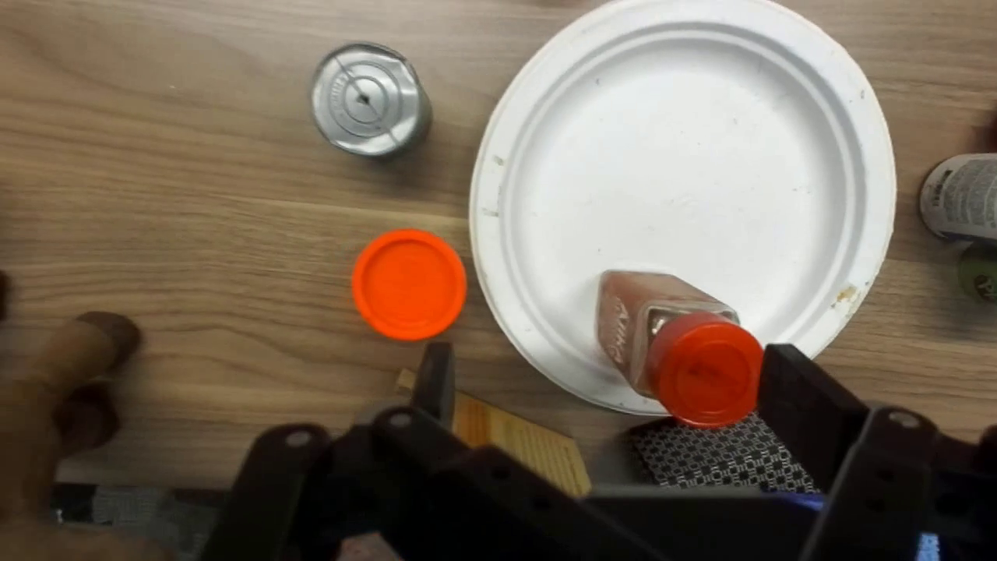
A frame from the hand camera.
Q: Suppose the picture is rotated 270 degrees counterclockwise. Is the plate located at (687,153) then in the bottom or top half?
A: bottom
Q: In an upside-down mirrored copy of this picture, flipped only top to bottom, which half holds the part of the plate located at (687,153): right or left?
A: right
